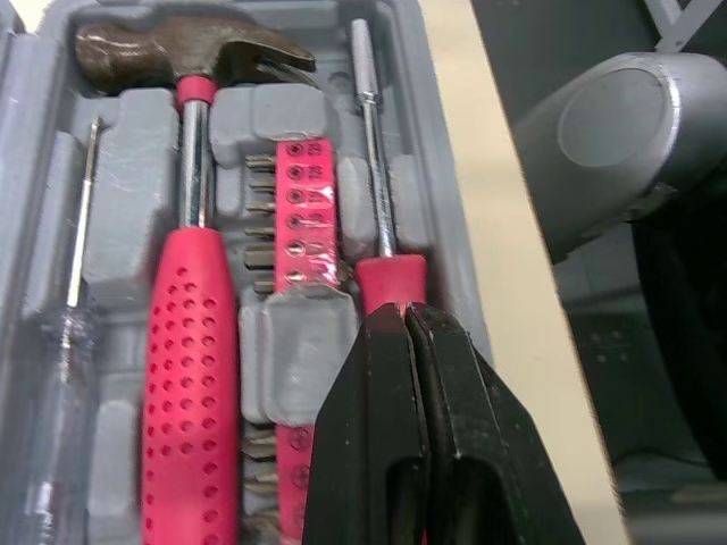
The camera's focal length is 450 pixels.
Query: From where this photo was taken, how far away is the tool case at (439, 169)? In centimetres, please. Just the number.
Result: 12.6
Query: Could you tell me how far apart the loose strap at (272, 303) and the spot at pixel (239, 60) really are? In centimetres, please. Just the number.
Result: not visible
Query: The spot at pixel (483, 208) to the spot at pixel (44, 459), how far? In centimetres, please. Just the number.
Result: 13.6
